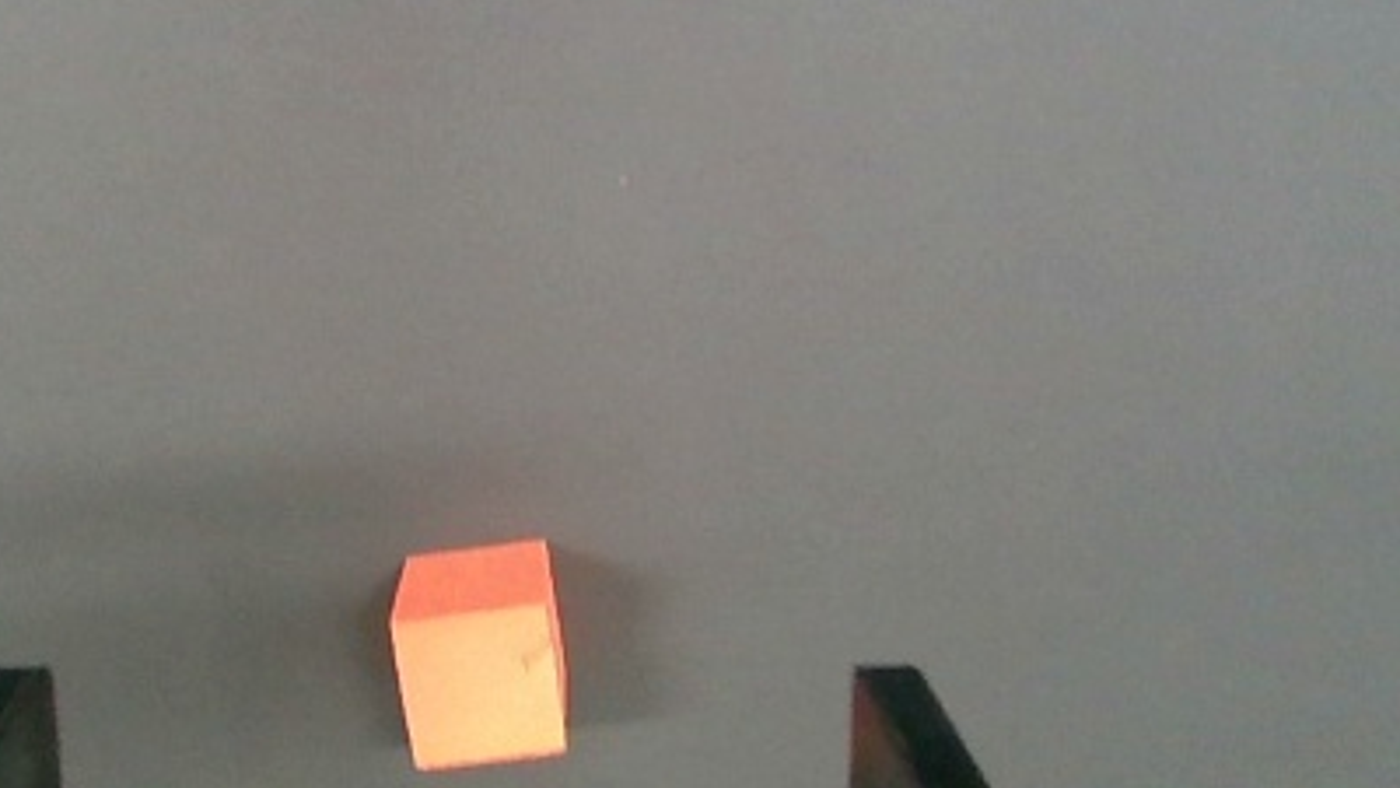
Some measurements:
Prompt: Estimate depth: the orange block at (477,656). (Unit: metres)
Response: 0.524 m

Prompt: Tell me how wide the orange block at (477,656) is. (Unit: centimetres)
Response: 6.6 cm

